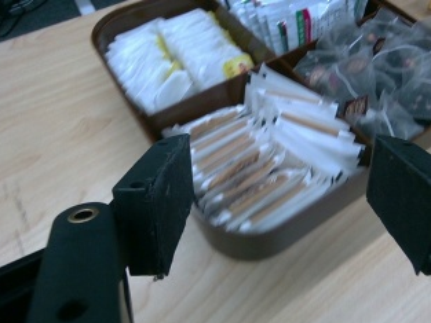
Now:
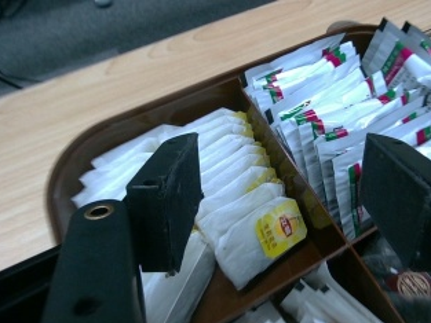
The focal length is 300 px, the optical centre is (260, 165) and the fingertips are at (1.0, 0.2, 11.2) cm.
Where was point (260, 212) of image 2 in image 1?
[226, 59]
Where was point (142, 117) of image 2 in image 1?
[141, 13]
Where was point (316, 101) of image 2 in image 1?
out of view
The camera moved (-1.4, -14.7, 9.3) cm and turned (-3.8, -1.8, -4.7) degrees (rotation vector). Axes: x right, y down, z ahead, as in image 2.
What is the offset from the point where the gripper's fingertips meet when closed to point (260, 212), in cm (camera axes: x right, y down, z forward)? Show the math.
Same point in image 1: (226, 59)
Lens distortion: small
Corrected for the turn = (226, 59) rotated by (3.8, 1.8, 4.7) degrees = (245, 34)
Shift in y = 34 - 212 = -178 px
Pixels from centre = 34 - 165 = -131 px
Depth = (focal length · move down - pixels from centre · move ahead) / shift = (300 · (-14.7) - (-131) · 9.3) / (-178) = (-4410 - (-1218.3)) / (-178) = -3191.7 / (-178) = 17.9 cm
Right of the camera = (x - centre x) · depth / focal length = (260 - 260) · 17.9 / 300 = 0.0 cm
Down from the camera = (y - centre y) · depth / focal length = (212 - 165) · 17.9 / 300 = 2.8 cm
From the fingertips = (right, down, depth) - fingertips = (0.0, 2.8, 17.9) - (1.0, 0.2, 11.2) = (-1.0, 2.6, 6.7) cm
Between the fingers? no
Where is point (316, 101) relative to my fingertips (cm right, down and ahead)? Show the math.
Same point in image 1: out of view, so can't triangulate
Estimated depth ≈ 19.4 cm
Right of the camera = (x - centre x) · depth / focal length = (316 - 260) · 19.4 / 300 = 3.6 cm
Down from the camera = (y - centre y) · depth / focal length = (101 - 165) · 19.4 / 300 = -4.1 cm
From the fingertips = (right, down, depth) - fingertips = (3.6, -4.1, 19.4) - (1.0, 0.2, 11.2) = (2.6, -4.3, 8.2) cm
Between the fingers? no
